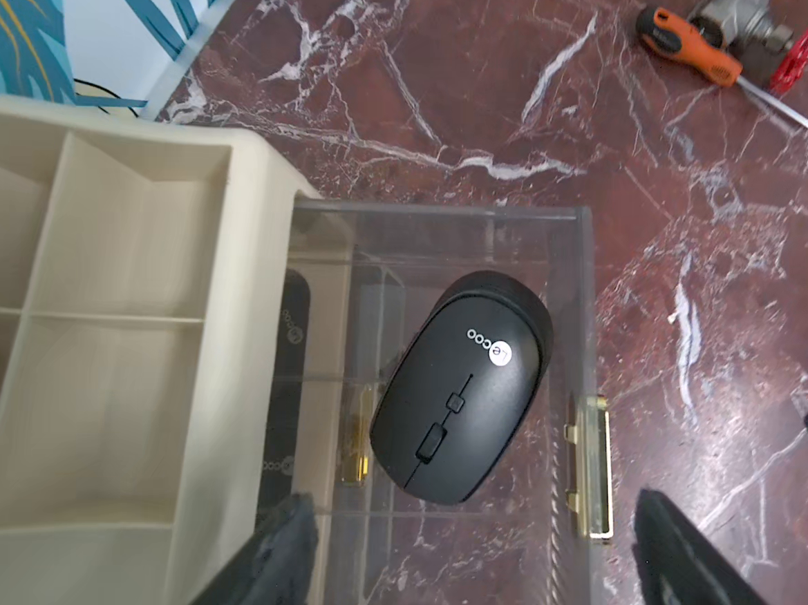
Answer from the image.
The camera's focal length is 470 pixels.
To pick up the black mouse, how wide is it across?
~57 mm.

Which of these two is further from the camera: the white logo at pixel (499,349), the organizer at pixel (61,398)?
The white logo.

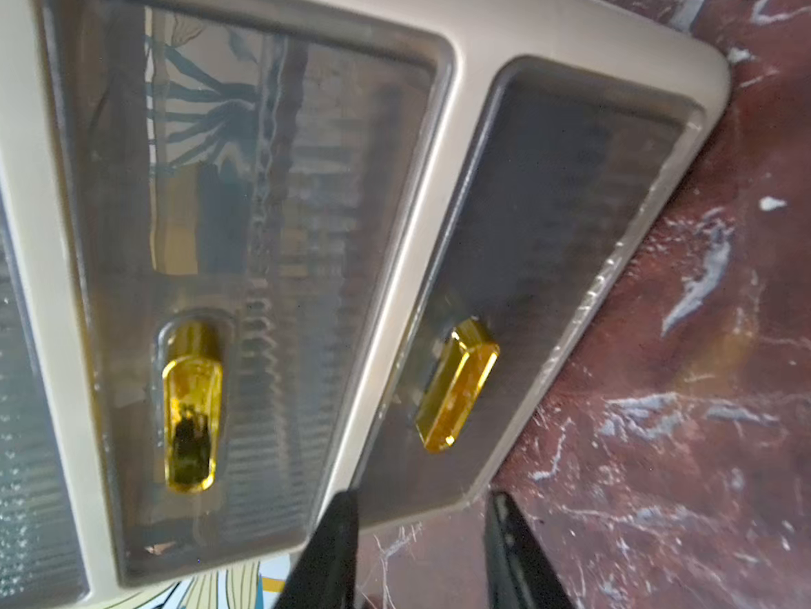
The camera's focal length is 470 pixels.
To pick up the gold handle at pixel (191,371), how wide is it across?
~13 mm.

